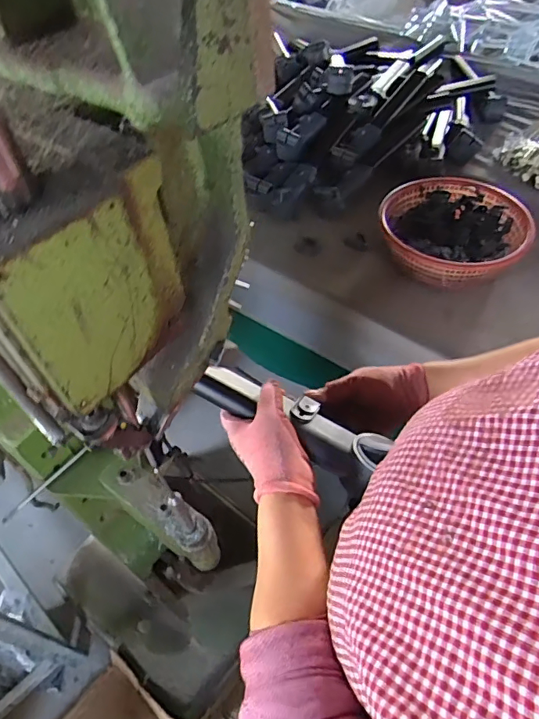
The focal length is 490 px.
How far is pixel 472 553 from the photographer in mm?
254

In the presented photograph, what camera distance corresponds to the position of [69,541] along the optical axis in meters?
1.525

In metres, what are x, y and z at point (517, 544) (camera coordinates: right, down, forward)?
(0.121, 0.090, 0.236)

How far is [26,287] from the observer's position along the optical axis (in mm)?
233

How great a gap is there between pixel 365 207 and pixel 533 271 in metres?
0.400

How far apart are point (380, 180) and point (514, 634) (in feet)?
3.746

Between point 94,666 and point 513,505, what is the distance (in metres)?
1.362

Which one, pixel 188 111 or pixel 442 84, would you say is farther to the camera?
pixel 442 84

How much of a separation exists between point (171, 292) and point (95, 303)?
56 mm

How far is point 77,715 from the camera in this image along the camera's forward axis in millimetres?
1180

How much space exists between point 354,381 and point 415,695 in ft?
1.167

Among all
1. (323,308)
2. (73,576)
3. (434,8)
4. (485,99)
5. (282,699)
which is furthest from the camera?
(434,8)

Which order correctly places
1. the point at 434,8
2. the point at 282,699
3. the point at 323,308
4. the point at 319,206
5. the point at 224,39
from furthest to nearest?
the point at 434,8 → the point at 319,206 → the point at 323,308 → the point at 282,699 → the point at 224,39

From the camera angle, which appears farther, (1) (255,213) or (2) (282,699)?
(1) (255,213)

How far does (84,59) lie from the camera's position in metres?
0.296

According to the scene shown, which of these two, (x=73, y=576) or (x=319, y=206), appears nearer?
(x=319, y=206)

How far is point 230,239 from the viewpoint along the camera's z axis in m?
0.347

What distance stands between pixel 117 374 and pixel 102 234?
0.306 ft

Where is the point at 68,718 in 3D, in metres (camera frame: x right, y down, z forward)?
(-0.496, 0.885, 1.192)

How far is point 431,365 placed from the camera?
0.556 m

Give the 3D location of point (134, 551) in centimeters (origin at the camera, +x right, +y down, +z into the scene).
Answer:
(-30.6, 43.6, 110.5)

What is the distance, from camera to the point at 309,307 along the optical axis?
1090 millimetres

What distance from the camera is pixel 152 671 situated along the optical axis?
1.183 metres
